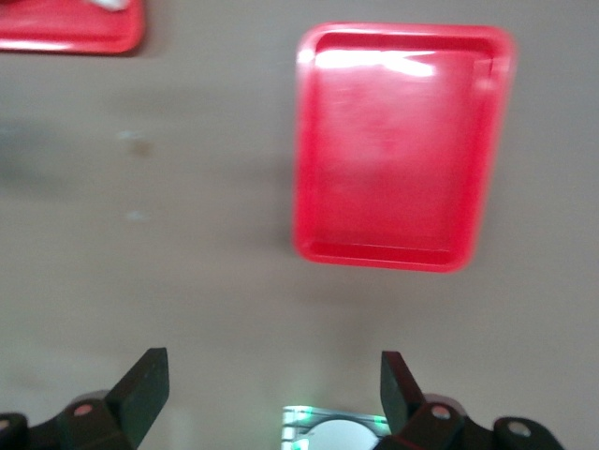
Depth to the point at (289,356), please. 66 cm
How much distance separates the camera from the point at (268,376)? 68 cm
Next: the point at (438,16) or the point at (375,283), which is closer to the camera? the point at (438,16)
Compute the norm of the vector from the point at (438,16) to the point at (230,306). 54 cm
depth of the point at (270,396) 69 cm
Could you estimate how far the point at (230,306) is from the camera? 64 cm
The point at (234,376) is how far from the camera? 69 cm
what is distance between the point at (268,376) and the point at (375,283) 28 cm
